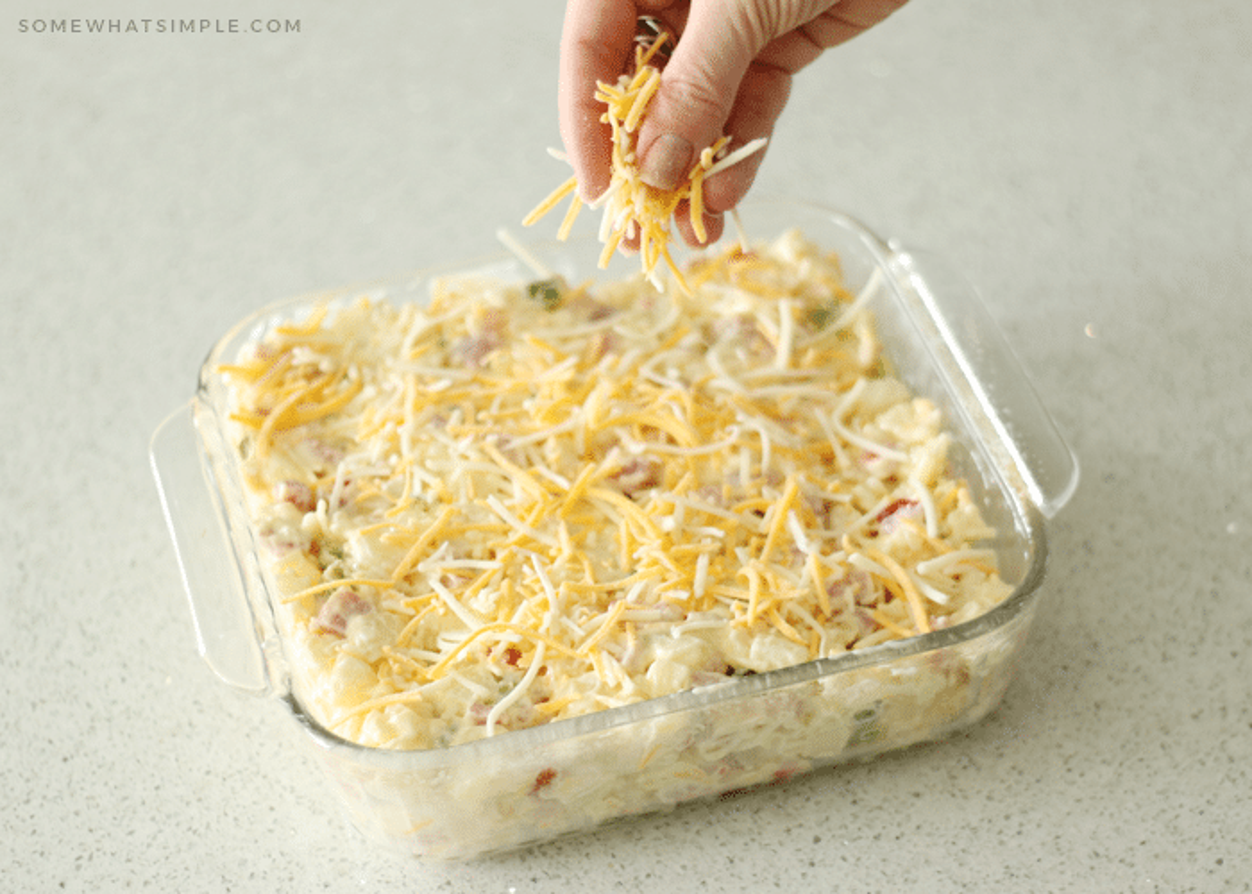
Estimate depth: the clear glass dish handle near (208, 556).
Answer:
0.555 m.
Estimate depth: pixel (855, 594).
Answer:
0.538 m.
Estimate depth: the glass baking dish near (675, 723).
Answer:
0.502 m.
